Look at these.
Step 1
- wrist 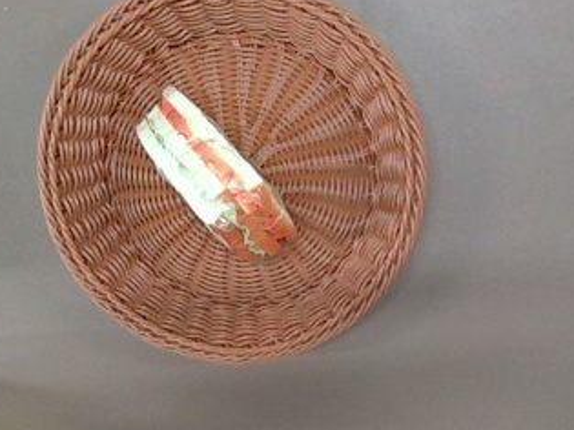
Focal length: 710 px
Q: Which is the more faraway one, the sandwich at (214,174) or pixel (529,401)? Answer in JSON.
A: {"value": "pixel (529,401)"}
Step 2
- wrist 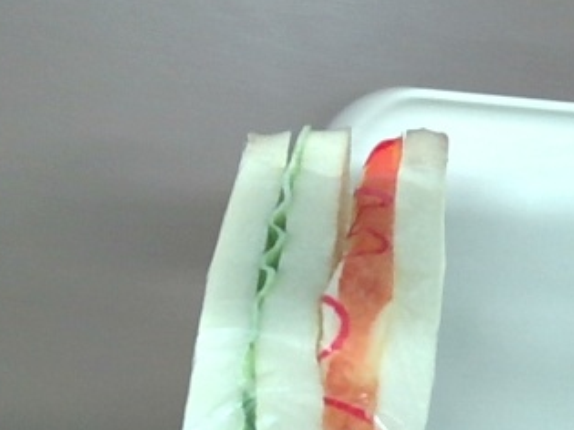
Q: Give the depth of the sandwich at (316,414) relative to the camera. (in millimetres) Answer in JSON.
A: {"value_mm": 121}
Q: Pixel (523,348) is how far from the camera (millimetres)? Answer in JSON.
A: {"value_mm": 275}
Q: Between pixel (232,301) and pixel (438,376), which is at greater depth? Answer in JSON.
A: {"value": "pixel (438,376)"}
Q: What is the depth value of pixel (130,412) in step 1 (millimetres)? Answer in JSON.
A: {"value_mm": 634}
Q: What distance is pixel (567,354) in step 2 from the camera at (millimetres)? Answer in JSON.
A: {"value_mm": 274}
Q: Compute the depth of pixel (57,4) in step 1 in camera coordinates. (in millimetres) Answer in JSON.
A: {"value_mm": 598}
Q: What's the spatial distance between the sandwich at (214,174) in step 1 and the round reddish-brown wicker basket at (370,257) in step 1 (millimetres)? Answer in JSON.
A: {"value_mm": 148}
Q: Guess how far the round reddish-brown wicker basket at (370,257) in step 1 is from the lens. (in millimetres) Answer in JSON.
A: {"value_mm": 557}
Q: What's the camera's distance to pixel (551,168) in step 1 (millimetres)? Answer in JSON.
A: {"value_mm": 570}
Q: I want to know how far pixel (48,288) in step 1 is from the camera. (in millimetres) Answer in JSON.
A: {"value_mm": 628}
